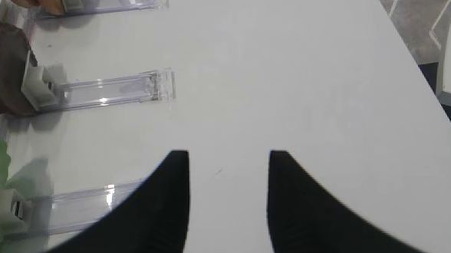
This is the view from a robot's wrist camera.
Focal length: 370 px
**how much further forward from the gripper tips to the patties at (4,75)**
It's 20.9cm.

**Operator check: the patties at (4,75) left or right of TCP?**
I'm going with left.

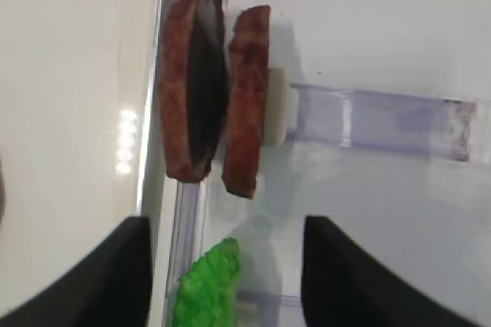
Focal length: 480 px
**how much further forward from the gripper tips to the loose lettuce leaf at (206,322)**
It's 11.7cm.

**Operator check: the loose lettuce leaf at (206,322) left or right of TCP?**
I'm going with left.

